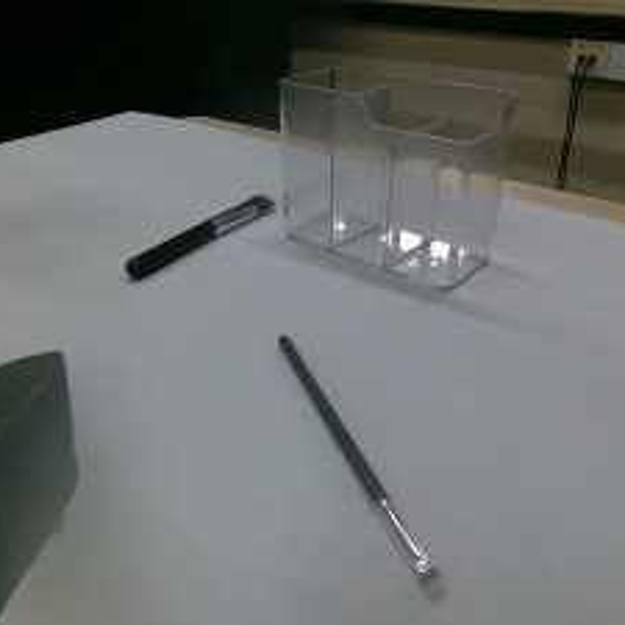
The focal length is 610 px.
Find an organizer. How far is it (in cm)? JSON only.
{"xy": [395, 140], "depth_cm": 31.9}
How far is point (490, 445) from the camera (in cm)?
23.7
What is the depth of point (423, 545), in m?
0.198
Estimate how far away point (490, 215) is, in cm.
34.6
